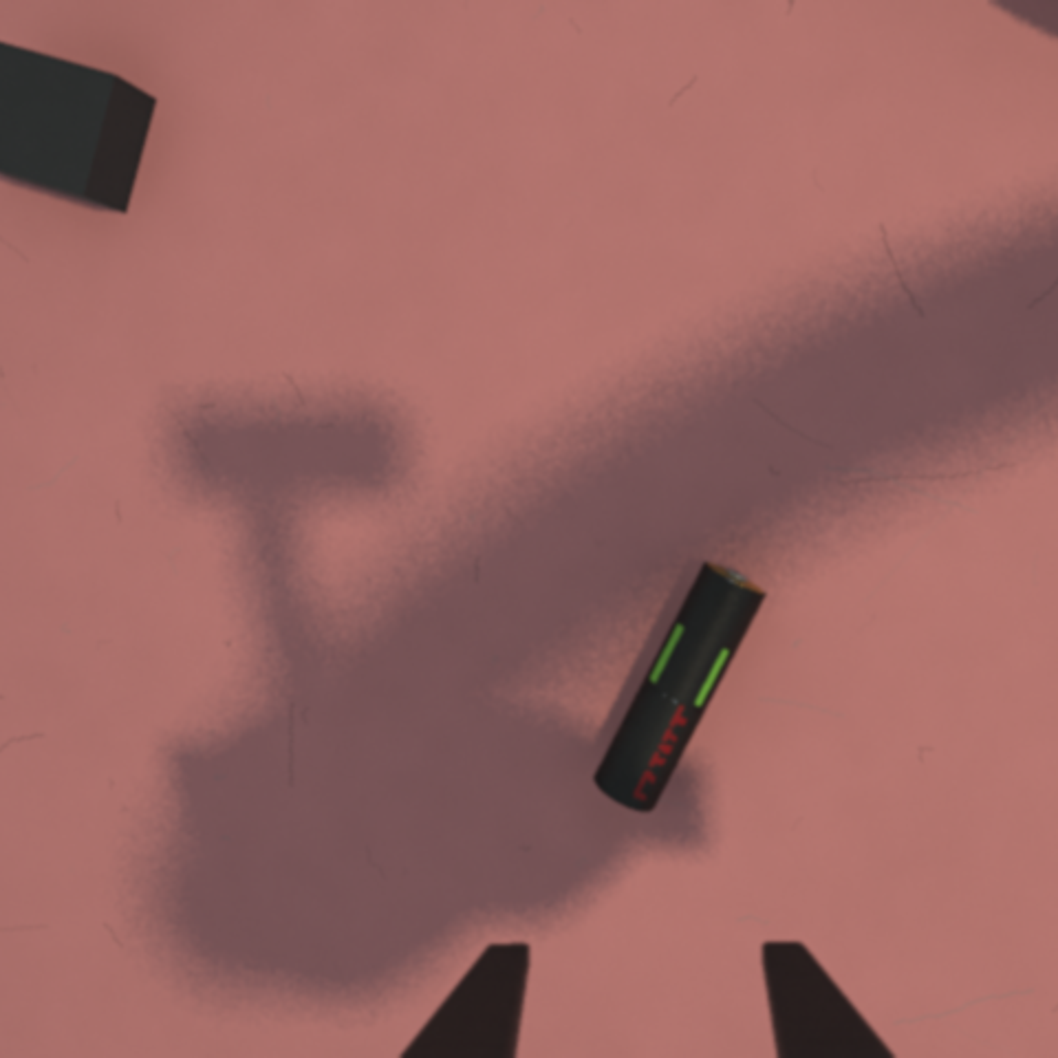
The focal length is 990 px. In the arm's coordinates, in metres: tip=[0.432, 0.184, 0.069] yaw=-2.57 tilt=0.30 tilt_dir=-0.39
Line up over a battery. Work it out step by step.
Battery: at (677, 686)
Where the gripper would land: (725, 747)
Error right in the image ≈ -0.010 m
Error up in the image ≈ 0.020 m
Image right, in the arm's axes = (cos(yaw), sin(yaw)) = (cos(-2.57), sin(-2.57)) = (-0.841, -0.541)
Image up, in the arm's axes = (-sin(yaw), cos(yaw)) = (0.541, -0.841)
Move = error right * image right + error up * image up = -0.010 * (-0.841, -0.541) + 0.020 * (0.541, -0.841) = (0.019, -0.011) m
Goal = tip + move = (0.432, 0.184) + (0.019, -0.011) = (0.451, 0.173) m
Distance to move = sqrt(0.019^2 + (-0.011)^2) = 0.022 m
Already lined up (within 0.02 m)? 0.022 >= 0.02, so no
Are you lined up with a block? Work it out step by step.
Block: at (58, 124)
Where the gripper would land: (725, 747)
Error right in the image ≈ -0.184 m
Error up in the image ≈ 0.173 m
Image right, in the arm's axes = (cos(yaw), sin(yaw)) = (cos(-2.57), sin(-2.57)) = (-0.841, -0.541)
Image up, in the arm's axes = (-sin(yaw), cos(yaw)) = (0.541, -0.841)
Move = error right * image right + error up * image up = -0.184 * (-0.841, -0.541) + 0.173 * (0.541, -0.841) = (0.248, -0.046) m
Goal = tip + move = (0.432, 0.184) + (0.248, -0.046) = (0.680, 0.138) m
Distance to move = sqrt(0.248^2 + (-0.046)^2) = 0.252 m
Lined up (within 0.02 m)? 0.252 >= 0.02, so no
